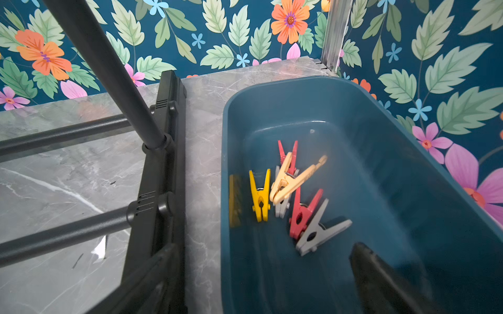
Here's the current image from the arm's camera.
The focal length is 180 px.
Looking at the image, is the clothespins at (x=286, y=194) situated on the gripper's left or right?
right
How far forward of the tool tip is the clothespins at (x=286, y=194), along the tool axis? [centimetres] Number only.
9.1
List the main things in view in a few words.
Blue bin, clothespins, black rack, floral wallpaper
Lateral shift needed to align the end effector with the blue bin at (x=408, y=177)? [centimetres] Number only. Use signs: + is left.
-13.6
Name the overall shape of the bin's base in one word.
Rectangular
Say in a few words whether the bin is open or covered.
Open, with no lid
